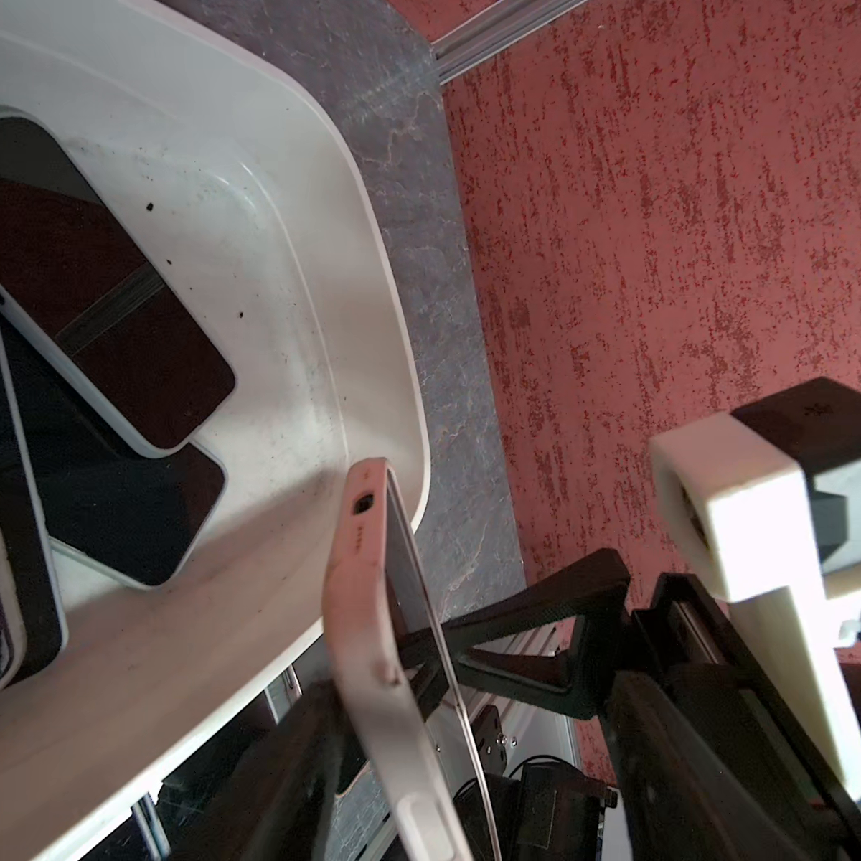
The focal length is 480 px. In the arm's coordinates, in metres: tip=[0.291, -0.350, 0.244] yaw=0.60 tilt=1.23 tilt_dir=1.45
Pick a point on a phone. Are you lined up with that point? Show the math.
Phone: at (369, 596)
Spot straight below the gripper: (20, 652)
Error right in the picture ≈ -0.021 m (measured in the arm's xy plane; from this camera angle, the point appears right of the landing spot)
Error up in the picture ≈ 0.018 m
Picture right, in the arm's axes = (cos(yaw), sin(yaw)) = (cos(0.60), sin(0.60)) = (0.825, 0.565)
Picture up, in the arm's axes = (-sin(yaw), cos(yaw)) = (-0.565, 0.825)
Move = error right · picture right + error up · picture up = -0.021 · (0.825, 0.565) + 0.018 · (-0.565, 0.825) = (-0.027, 0.003) m
New position = tip + move = (0.291, -0.350) + (-0.027, 0.003) = (0.264, -0.347) m
Distance to move = √((-0.027)² + 0.003²) = 0.027 m
Lined up (within 0.02 m)? 0.027 ≥ 0.02, so no
